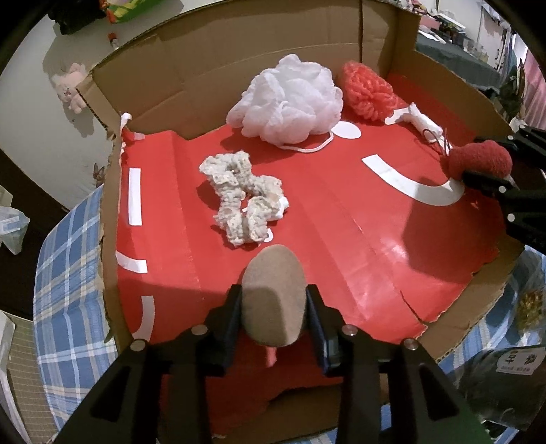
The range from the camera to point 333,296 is 4.7 in.
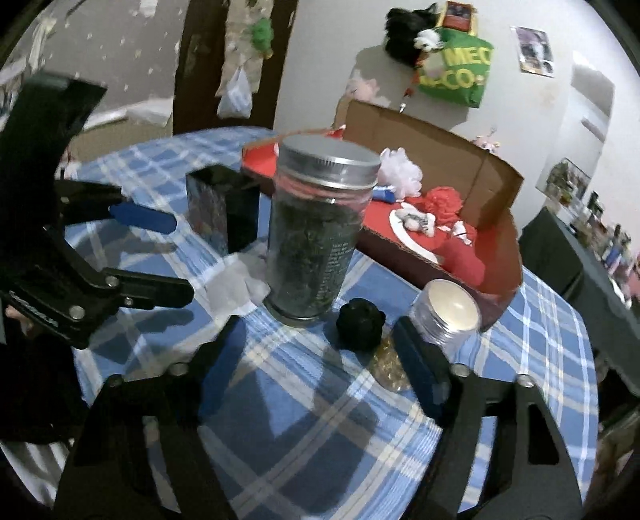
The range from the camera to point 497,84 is 29.0 in.
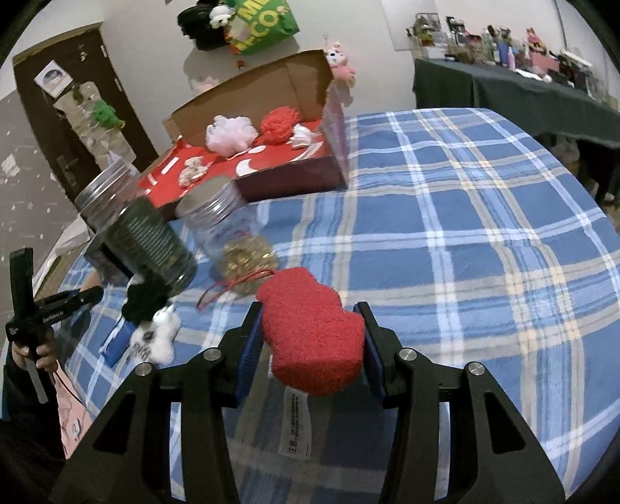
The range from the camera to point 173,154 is 16.7 in.
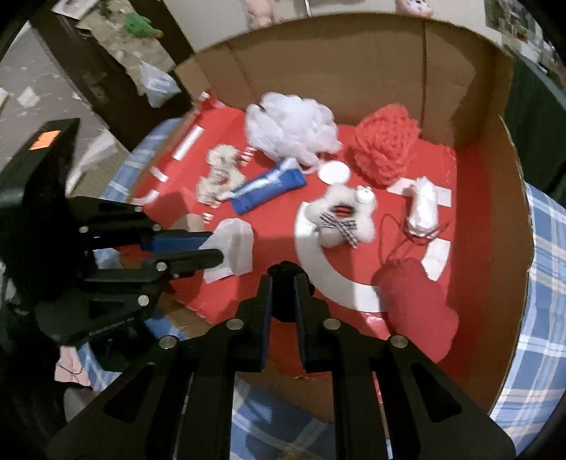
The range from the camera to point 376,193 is 7.3 in.
